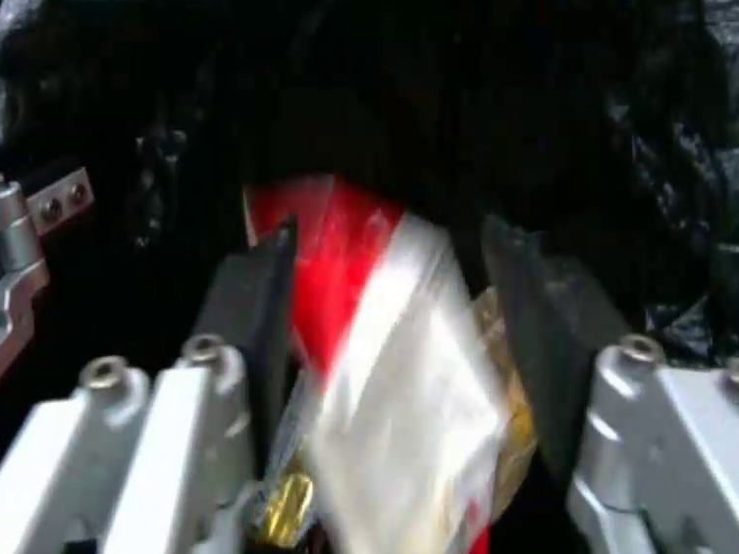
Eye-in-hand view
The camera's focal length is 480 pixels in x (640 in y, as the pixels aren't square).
**Question:** Give the depth of point (x=93, y=62) relative to the camera.
**Answer:** About 15.9 centimeters.

**Question:** What depth does the camera see point (x=44, y=102) at?
**Answer:** About 15.2 centimeters.

**Question:** Camera-to-point (x=47, y=19) range?
**Answer:** About 14.4 centimeters.

